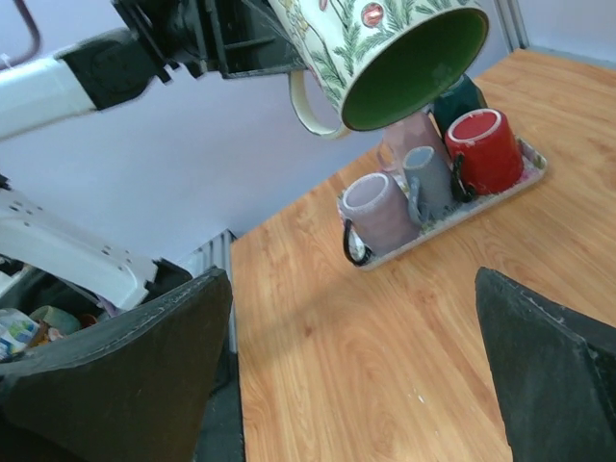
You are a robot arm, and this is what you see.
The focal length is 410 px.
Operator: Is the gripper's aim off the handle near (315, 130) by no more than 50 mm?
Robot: no
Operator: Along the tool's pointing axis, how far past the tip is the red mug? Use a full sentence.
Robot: The forward offset of the red mug from the gripper's fingertips along the tool axis is 338 mm.
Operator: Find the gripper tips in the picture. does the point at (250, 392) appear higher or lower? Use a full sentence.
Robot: In the picture, the point at (250, 392) appears lower than the gripper tips.
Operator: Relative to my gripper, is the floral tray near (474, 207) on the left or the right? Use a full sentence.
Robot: With the gripper as reference, the floral tray sits to the right.
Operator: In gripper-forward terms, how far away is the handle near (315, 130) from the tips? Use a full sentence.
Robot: The handle near (315, 130) lies ahead of the gripper tips, along the gripper axis, by 182 mm.
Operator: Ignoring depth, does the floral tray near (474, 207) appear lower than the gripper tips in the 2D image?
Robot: No.
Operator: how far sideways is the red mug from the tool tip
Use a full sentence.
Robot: The lateral shift required before the jaws line up with the red mug is 161 mm right.
